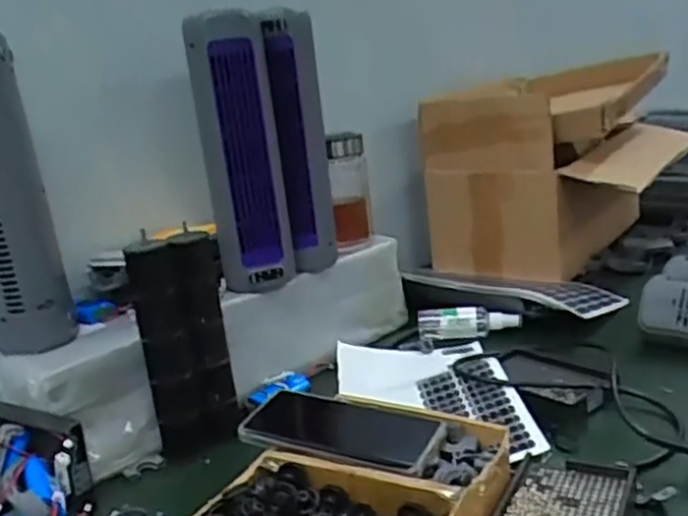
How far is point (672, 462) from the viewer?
1.986 feet

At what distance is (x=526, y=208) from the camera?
1.207m

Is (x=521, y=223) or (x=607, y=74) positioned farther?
(x=607, y=74)

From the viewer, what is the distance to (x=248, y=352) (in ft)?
2.714

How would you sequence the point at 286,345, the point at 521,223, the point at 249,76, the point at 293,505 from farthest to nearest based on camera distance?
the point at 521,223
the point at 286,345
the point at 249,76
the point at 293,505

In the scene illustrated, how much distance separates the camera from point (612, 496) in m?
0.550

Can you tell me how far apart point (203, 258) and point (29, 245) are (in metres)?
0.164

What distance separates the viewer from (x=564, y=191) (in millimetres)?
1178

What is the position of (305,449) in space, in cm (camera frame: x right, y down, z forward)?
(-3.1, 15.1, 56.9)

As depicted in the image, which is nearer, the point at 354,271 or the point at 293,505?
the point at 293,505

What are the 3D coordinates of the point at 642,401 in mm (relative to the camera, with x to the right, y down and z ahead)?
(297, 143, 717)

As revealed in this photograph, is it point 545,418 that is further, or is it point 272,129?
point 272,129

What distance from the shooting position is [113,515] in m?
0.628

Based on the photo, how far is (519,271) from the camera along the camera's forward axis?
1339 millimetres

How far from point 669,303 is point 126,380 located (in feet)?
2.036

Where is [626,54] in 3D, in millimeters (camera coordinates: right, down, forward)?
(702, -505, 1803)

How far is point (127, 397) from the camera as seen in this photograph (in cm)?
71.9

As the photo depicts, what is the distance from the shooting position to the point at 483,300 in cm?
96.0

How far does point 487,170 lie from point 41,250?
0.700m

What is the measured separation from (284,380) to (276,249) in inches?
5.81

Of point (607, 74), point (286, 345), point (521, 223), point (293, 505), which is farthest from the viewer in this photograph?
point (607, 74)

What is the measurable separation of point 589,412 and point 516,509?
20.9 centimetres

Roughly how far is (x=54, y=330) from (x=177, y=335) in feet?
0.437
